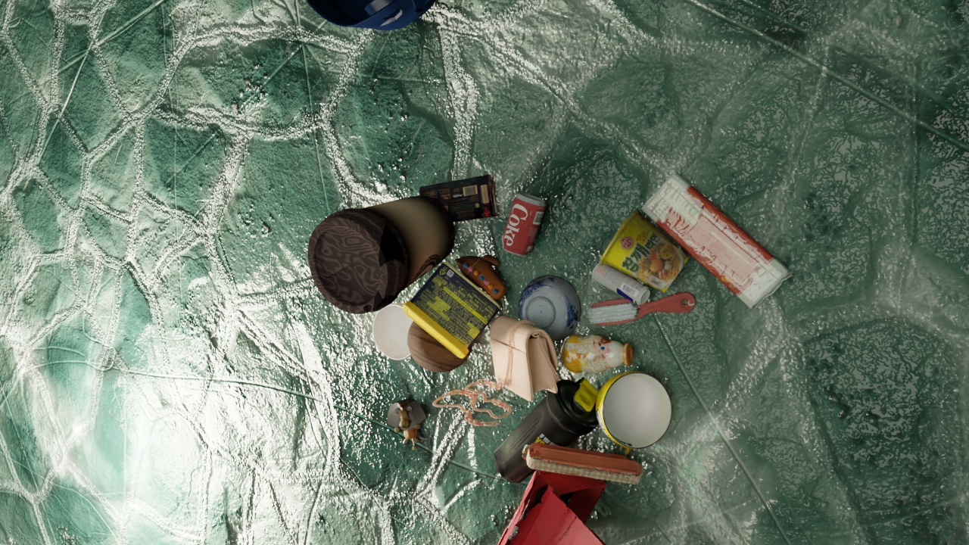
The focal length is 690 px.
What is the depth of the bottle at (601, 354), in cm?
111.6
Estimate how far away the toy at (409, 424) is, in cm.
131.5
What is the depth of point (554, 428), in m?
1.109
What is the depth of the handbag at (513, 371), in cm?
110.7
